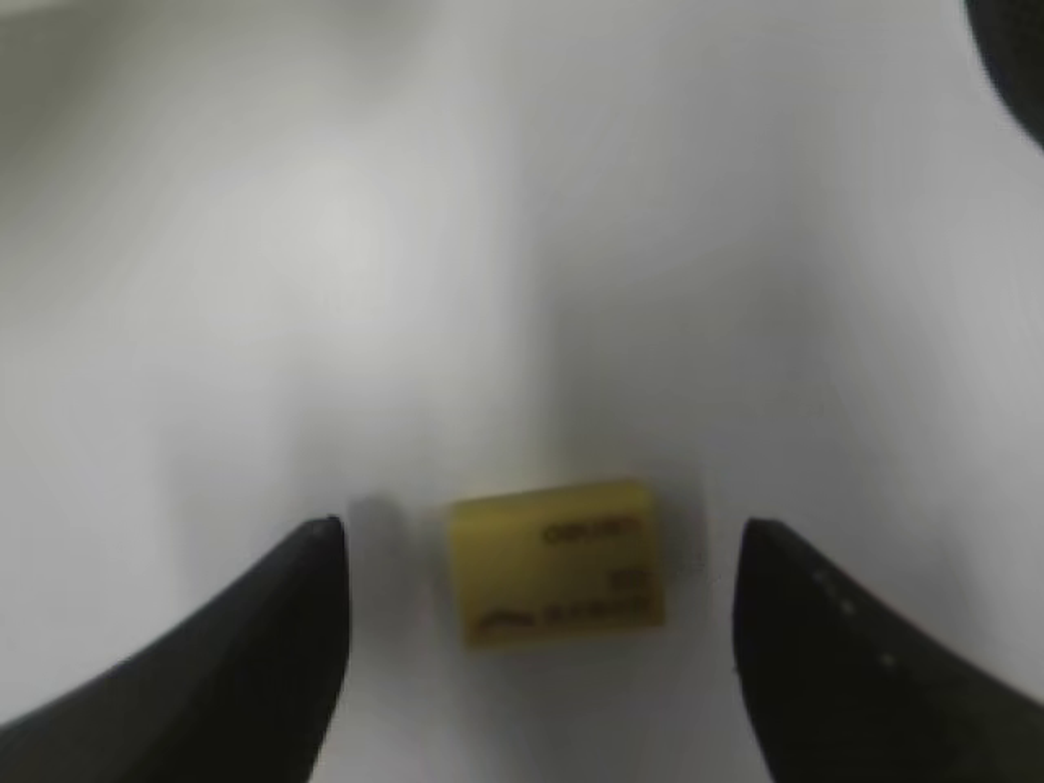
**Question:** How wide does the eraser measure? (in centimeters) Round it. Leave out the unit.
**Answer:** 2

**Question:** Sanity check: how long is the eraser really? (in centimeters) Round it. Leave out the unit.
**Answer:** 3

